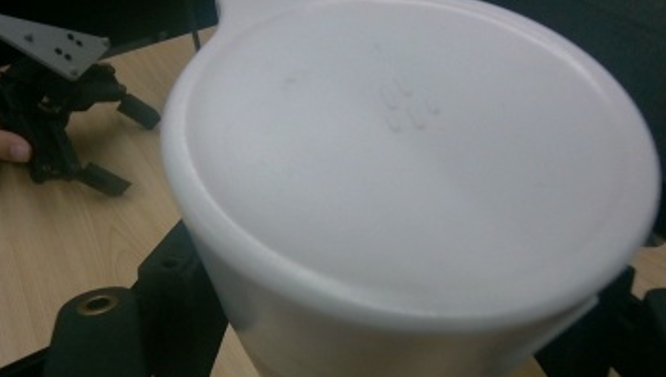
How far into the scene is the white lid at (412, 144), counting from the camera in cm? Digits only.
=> 6.3
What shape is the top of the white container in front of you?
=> The top of the white container is round.
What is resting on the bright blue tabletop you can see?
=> The tabletop you mean isn't bright blue; it is a light brown wood colour.
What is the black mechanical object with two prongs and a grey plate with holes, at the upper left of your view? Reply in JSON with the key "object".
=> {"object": "robotic gripper"}
